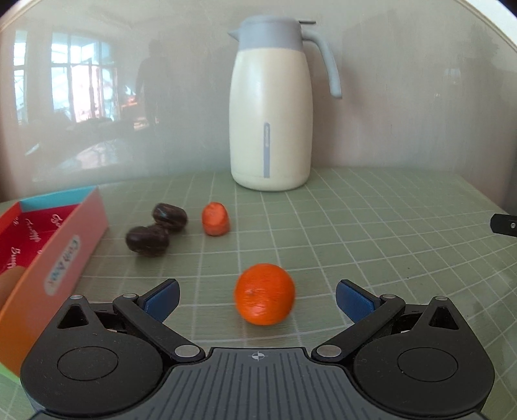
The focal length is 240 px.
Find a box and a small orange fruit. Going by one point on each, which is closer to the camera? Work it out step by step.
Box: pixel (54, 223), depth ≈ 25.0 cm
Small orange fruit: pixel (264, 289), depth ≈ 14.5 cm
Compare the depths: 14.5 < 25.0
Closer to the camera: small orange fruit
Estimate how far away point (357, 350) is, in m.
0.061
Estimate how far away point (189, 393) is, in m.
0.044
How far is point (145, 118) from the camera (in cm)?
39.5
